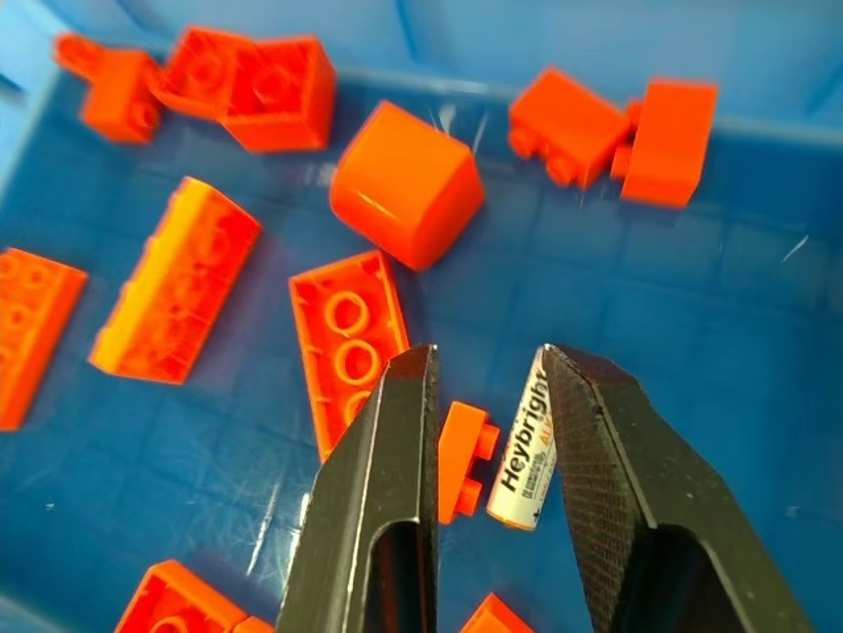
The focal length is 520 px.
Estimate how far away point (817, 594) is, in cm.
12.8
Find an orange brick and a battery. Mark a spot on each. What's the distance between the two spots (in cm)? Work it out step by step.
Orange brick: pixel (405, 187), depth: about 14.6 cm
Battery: pixel (519, 491), depth: about 14.1 cm
Gap in the image plane: about 8.9 cm
Depth gap = 14.6 - 14.1 = 0.5 cm
Total distance = sqrt(gap in the image plane^2 + depth gap^2) = sqrt(8.9^2 + 0.5^2) = 8.9 cm
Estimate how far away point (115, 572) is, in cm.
17.1
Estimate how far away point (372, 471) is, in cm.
6.5
